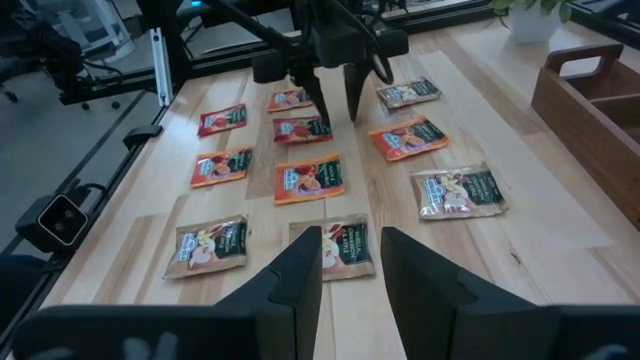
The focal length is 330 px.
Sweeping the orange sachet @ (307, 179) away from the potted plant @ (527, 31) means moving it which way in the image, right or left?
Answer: left
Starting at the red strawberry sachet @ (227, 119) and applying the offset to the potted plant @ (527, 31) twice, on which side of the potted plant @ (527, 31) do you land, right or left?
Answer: right
